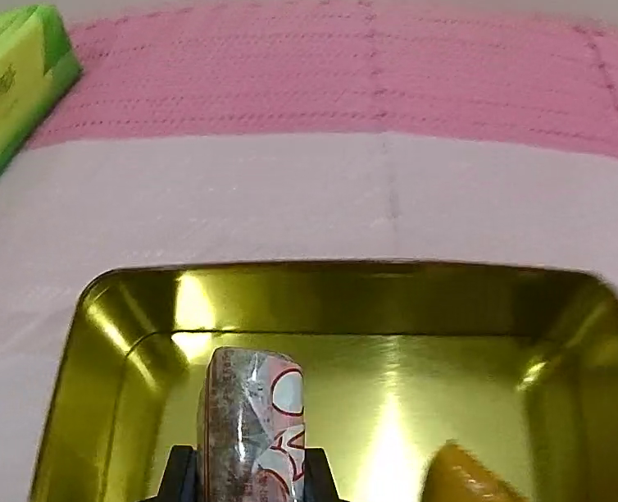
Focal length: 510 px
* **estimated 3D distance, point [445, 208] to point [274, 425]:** 14.9 centimeters
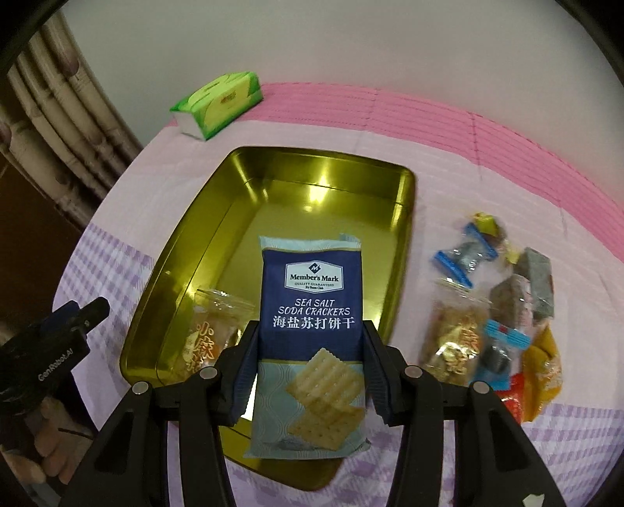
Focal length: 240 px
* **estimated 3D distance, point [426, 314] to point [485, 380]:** 7.3 centimeters
